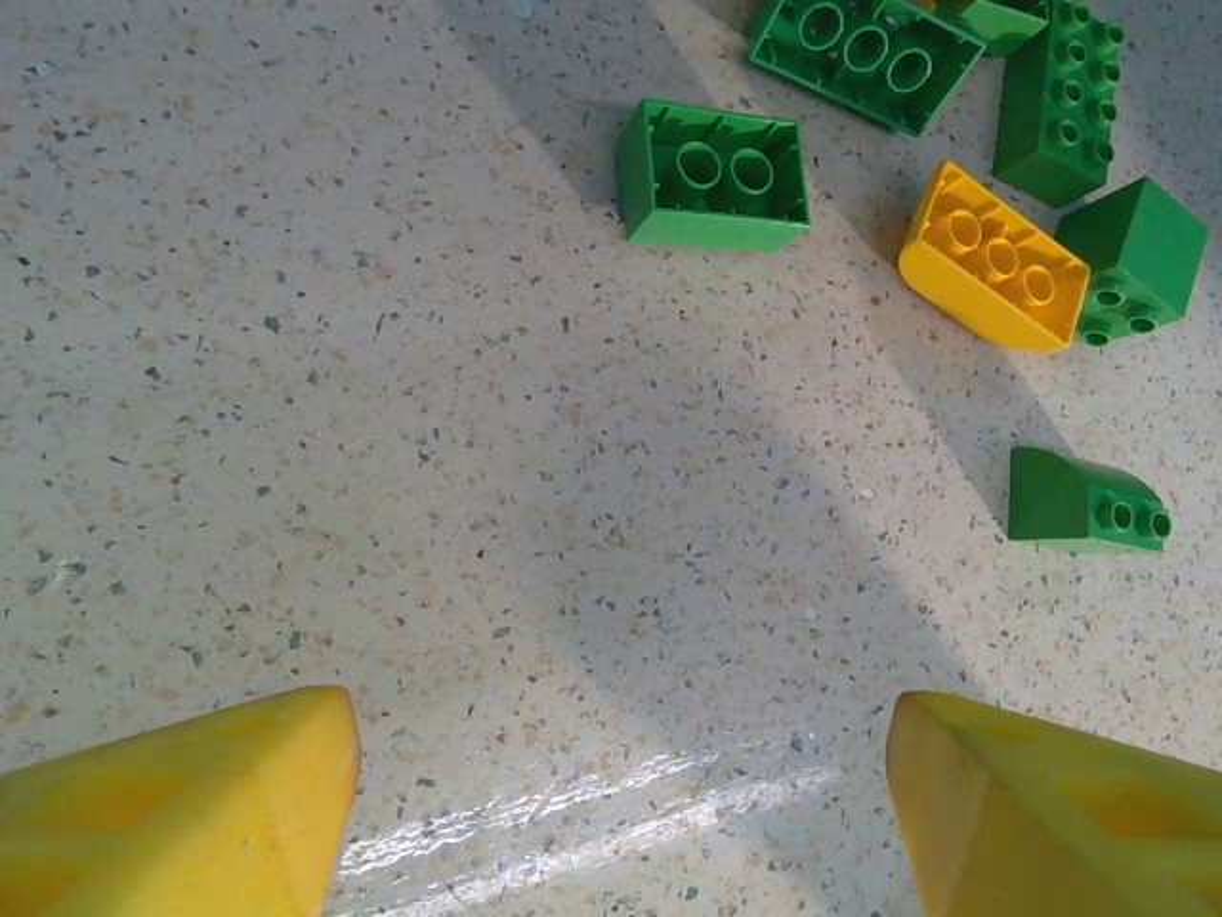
If the camera photo were rotated 180 degrees, which side of the small green brick near [1083, 507] would the green lego near [715, 180] appear on: right or left?
a: right
b: left
Answer:
a
Suppose the robot is aiming for the green lego near [715, 180] but is positioned above the small green brick near [1083, 507] by mistake. To fix this, should it move left or right?
a: right
b: left
Answer:
b
Taking max over x of the image's centre point and the orange lego near [978, 258], which would be picked, the object or the centre?
a: the centre
b: the object
Answer:
b
For the orange lego near [978, 258] to be kept by the crop, which half of the frame should be trimmed off, right or left?
a: left
b: right
Answer:
a
